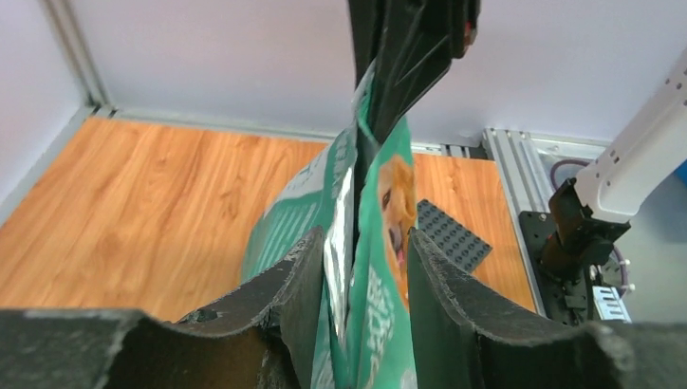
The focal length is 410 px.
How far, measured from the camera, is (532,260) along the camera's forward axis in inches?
22.71

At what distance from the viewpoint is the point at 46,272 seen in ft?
1.697

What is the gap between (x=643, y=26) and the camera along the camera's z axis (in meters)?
0.616

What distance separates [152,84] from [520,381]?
2.699ft

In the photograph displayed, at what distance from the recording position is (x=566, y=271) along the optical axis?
538 mm

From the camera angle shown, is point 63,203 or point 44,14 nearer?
point 63,203

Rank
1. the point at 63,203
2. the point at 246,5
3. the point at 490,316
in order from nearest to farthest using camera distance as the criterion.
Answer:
the point at 490,316, the point at 63,203, the point at 246,5

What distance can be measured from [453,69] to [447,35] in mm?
504

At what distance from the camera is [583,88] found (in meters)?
0.708

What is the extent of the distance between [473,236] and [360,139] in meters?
0.425

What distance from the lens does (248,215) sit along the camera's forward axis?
600 millimetres

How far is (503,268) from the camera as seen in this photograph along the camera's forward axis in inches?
22.51

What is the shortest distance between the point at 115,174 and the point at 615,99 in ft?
2.818

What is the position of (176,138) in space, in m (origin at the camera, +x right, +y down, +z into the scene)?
(-0.274, -0.093, 0.694)

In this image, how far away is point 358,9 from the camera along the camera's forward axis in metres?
0.208

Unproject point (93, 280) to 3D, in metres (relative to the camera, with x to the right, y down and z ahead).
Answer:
(-0.302, 0.104, 0.515)

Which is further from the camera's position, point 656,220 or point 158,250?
point 656,220

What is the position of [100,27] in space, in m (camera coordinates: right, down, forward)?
(-0.392, -0.269, 0.679)

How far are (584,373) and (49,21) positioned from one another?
820 mm

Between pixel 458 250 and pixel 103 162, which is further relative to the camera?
pixel 103 162

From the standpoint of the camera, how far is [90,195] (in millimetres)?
601

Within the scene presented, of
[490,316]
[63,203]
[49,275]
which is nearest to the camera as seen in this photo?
[490,316]
